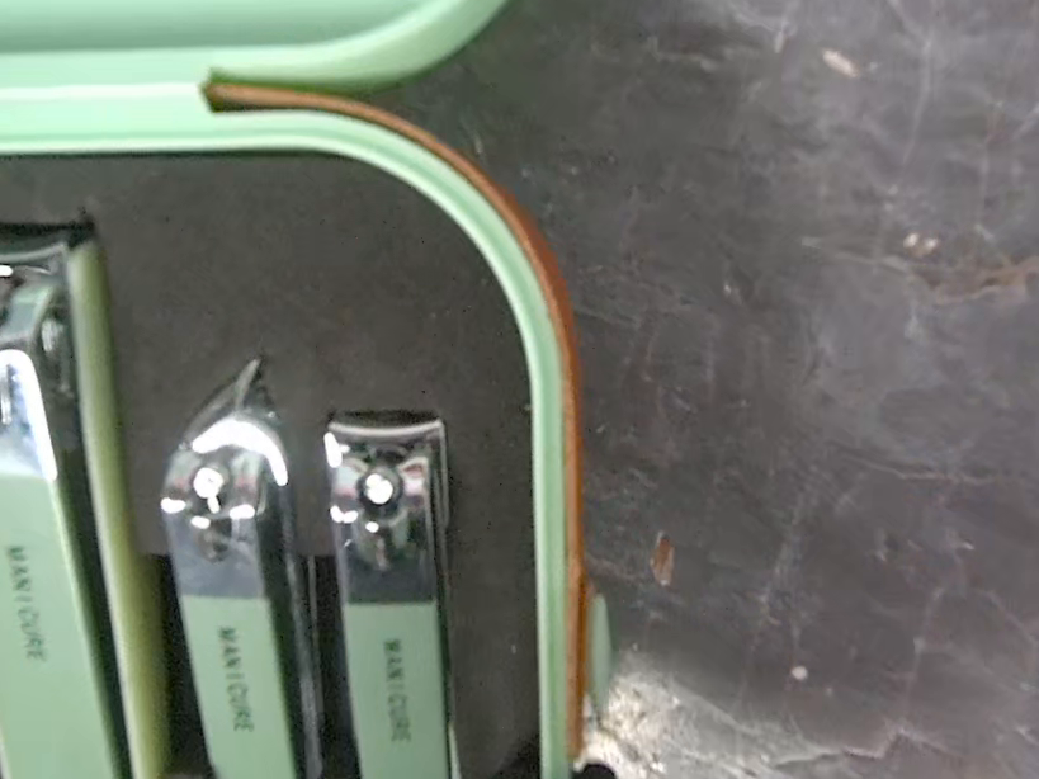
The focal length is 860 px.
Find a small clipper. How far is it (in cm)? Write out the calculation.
Location: (379, 453)
Endpoints: (345, 650), (445, 644)
Span in pixels = sqrt((445 - 345)^2 + (650 - 644)^2) = 100 px
True span: about 1.1 cm
Depth = focal length * true span / span in pixels = 860 * 1.1 / 100 = 9.5 cm
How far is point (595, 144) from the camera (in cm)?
12.1
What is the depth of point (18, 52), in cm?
9.2
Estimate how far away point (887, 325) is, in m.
0.117
